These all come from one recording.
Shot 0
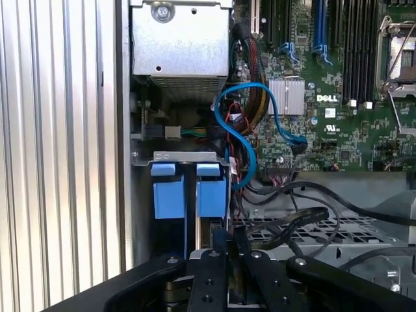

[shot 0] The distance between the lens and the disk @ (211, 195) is 185 mm.
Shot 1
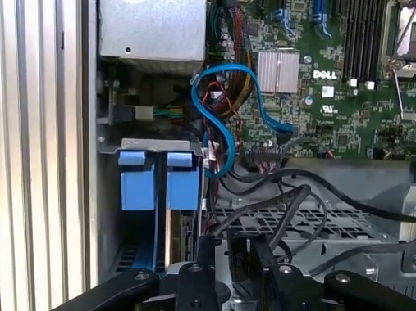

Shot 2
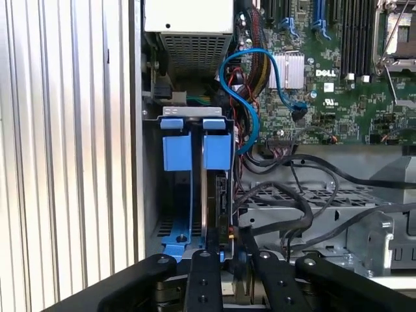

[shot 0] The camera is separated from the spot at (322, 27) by 303 mm.
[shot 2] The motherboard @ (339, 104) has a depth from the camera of 338 mm.
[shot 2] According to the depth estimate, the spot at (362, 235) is 244 mm from the camera.
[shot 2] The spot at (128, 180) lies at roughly 341 mm from the camera.
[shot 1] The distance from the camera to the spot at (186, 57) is 195 mm.
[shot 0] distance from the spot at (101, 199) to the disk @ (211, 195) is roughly 201 mm
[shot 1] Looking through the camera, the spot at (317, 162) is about 382 mm away.
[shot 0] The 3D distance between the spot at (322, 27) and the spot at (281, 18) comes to 49 mm.
